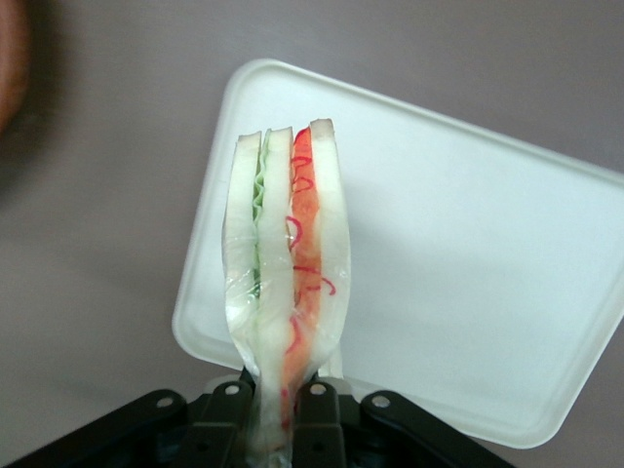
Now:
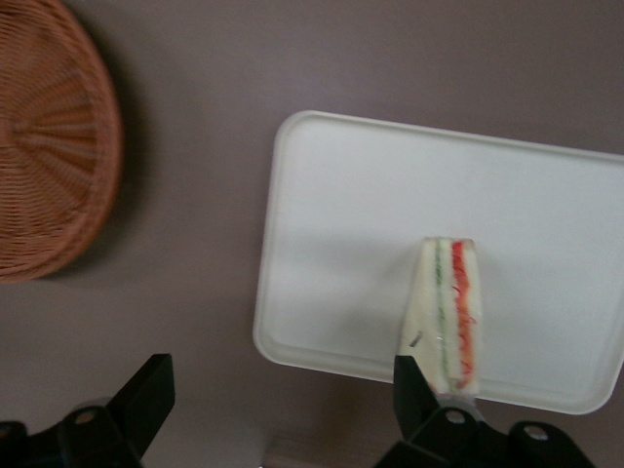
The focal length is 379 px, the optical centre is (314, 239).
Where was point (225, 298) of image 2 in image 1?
[144, 274]
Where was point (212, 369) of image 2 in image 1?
[119, 354]
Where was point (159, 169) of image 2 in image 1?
[76, 102]
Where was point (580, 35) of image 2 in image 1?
[599, 25]
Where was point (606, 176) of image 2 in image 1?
[596, 195]
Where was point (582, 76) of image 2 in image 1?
[592, 75]
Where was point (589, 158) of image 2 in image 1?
[582, 171]
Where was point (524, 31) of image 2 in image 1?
[538, 9]
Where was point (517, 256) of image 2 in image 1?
[486, 270]
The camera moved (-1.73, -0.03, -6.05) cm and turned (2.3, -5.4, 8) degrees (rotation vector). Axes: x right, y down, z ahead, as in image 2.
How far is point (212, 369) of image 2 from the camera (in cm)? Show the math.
Match in image 1: (119, 354)
Lens distortion: small
Corrected for the turn = (119, 354) rotated by (-2.3, 5.4, -8) degrees = (178, 389)
Shift in x = 178 - 212 = -34 px
Pixels from centre = 178 - 314 = -136 px
Depth = (focal length * move right - pixels from centre * move ahead) / shift = (379 * (-1.73) - (-136) * (-6.05)) / (-34) = (-655.67 - 822.8) / (-34) = -1478.47 / (-34) = 43.5 cm
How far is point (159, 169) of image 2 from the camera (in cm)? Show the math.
Match in image 1: (76, 102)
Lens distortion: small
Corrected for the turn = (76, 102) rotated by (-2.3, 5.4, -8) degrees = (111, 155)
Shift in x = 111 - 159 = -48 px
Pixels from centre = 111 - 314 = -203 px
Depth = (focal length * move right - pixels from centre * move ahead) / shift = (379 * (-1.73) - (-203) * (-6.05)) / (-48) = (-655.67 - 1228.15) / (-48) = -1883.82 / (-48) = 39.2 cm
